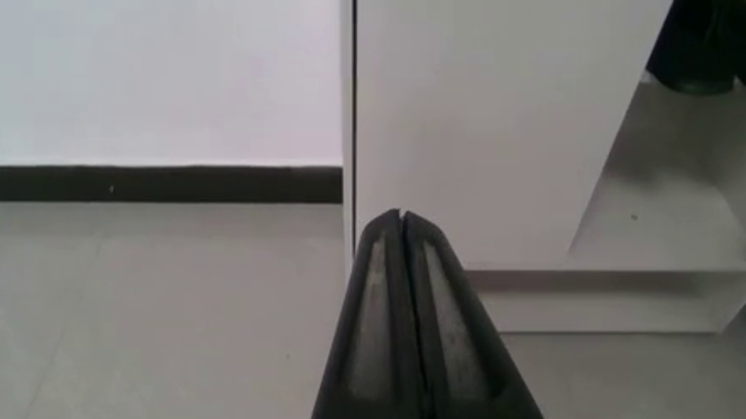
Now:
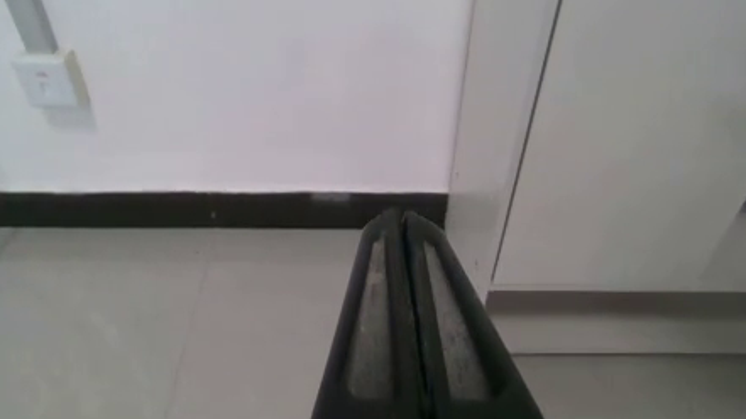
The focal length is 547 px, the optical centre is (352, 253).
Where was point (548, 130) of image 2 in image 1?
[371, 100]
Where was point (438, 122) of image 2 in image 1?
[325, 93]
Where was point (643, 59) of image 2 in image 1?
[456, 24]
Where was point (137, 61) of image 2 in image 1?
[3, 29]
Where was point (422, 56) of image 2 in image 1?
[297, 24]
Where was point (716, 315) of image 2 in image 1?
[608, 293]
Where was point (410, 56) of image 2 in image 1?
[285, 24]
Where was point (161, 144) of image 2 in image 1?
[42, 116]
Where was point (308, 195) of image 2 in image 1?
[207, 169]
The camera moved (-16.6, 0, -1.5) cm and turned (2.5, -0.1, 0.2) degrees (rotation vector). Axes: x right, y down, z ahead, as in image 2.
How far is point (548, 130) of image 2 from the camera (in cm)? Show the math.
In image 1: (371, 100)
Lens distortion: small
With the camera's turn undone = (371, 100) rotated by (-2.5, 0.1, -0.2) degrees = (371, 125)
Shift in x = 371 − 548 = -177 px
Pixels from centre = 371 − 352 = 19 px
Depth = (focal length × move right − pixels from centre × move ahead) ÷ shift = (547 × (-16.6) − 19 × (-1.5)) ÷ (-177) = (-9080.2 − (-28.5)) ÷ (-177) = -9051.7 ÷ (-177) = 51.1 cm
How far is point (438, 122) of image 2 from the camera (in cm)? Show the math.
In image 1: (325, 93)
Lens distortion: small
With the camera's turn undone = (325, 93) rotated by (-2.5, 0.1, -0.2) degrees = (326, 119)
Shift in x = 326 − 438 = -112 px
Pixels from centre = 326 − 352 = -26 px
Depth = (focal length × move right − pixels from centre × move ahead) ÷ shift = (547 × (-16.6) − (-26) × (-1.5)) ÷ (-112) = (-9080.2 − 39) ÷ (-112) = -9119.2 ÷ (-112) = 81.4 cm
